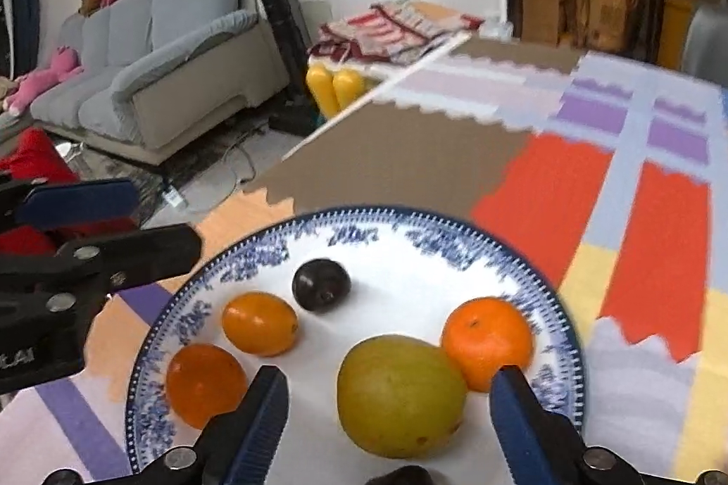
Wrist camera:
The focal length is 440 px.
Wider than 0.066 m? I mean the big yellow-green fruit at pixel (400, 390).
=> no
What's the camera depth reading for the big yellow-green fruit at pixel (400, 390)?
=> That's 0.139 m.
